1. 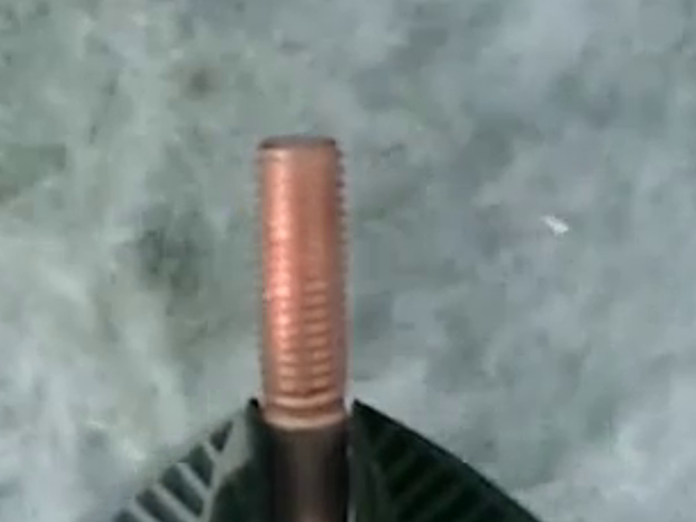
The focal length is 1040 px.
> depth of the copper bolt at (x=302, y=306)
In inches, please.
4.2
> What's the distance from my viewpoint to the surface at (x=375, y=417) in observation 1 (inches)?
4.6
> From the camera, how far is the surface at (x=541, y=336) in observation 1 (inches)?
4.8
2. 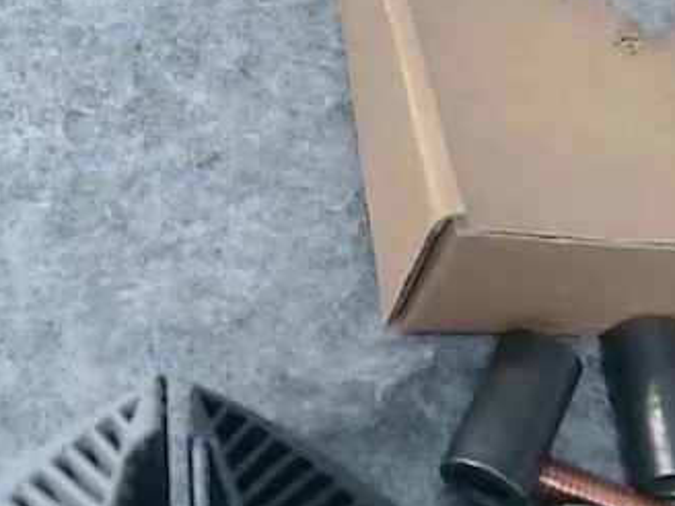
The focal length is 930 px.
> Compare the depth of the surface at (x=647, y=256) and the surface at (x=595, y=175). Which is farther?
surface at (x=595, y=175)
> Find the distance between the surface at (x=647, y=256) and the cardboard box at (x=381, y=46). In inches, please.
2.8
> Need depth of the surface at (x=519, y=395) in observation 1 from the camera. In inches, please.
4.9
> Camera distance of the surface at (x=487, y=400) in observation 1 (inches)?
4.9
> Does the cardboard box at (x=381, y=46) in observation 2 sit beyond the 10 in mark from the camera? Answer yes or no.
no
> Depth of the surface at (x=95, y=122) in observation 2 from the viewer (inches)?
8.6
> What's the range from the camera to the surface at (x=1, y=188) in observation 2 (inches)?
8.0
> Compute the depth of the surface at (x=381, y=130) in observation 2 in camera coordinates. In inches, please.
8.0
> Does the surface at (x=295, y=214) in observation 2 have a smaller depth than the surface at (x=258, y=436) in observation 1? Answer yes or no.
no
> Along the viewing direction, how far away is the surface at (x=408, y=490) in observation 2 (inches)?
7.4
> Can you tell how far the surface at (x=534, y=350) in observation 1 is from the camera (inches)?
4.8
